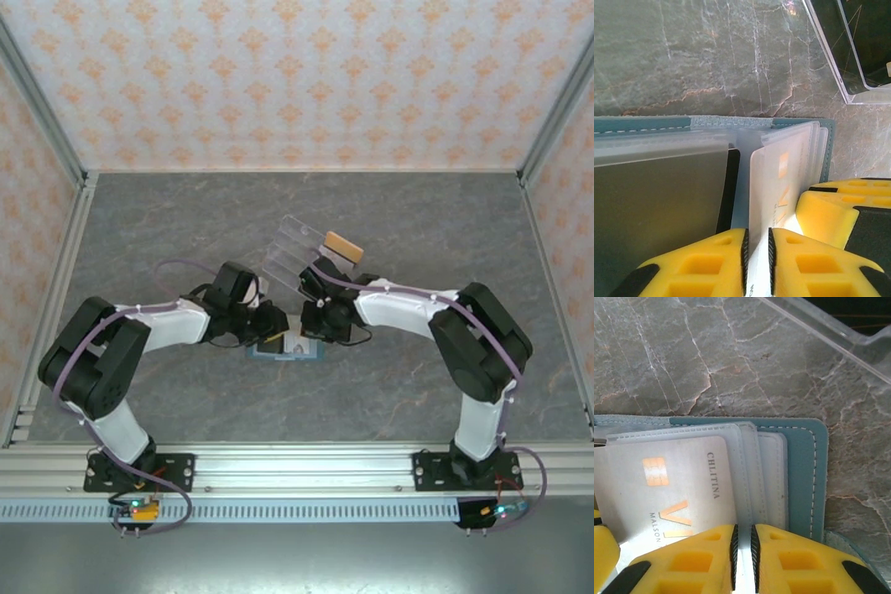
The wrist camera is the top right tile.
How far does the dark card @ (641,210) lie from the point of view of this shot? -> Roughly 7.4 cm.
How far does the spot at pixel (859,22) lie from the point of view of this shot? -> Roughly 11.1 cm.
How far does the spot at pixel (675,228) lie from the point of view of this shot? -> Roughly 8.3 cm.
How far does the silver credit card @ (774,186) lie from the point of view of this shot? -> Roughly 10.1 cm.
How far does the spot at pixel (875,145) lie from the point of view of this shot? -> Roughly 21.1 cm.
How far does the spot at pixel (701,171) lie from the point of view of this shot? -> Roughly 8.5 cm.
